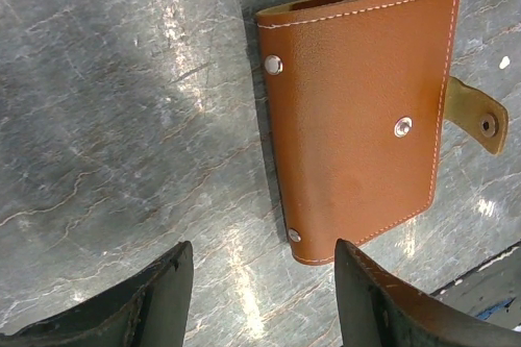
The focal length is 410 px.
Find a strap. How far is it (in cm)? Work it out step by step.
Location: (475, 112)
Endpoints: (463, 129), (489, 96)
Apparent span = √((489 - 463)² + (129 - 96)²) = 42 px
Real span ≈ 1.8 cm
Depth = focal length · real span / apparent span = 410 · 1.8 / 42 = 17.6 cm
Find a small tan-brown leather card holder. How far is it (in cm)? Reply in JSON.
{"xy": [362, 89], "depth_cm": 14.9}
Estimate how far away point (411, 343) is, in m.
0.07
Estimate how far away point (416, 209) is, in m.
0.20
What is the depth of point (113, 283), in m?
0.16
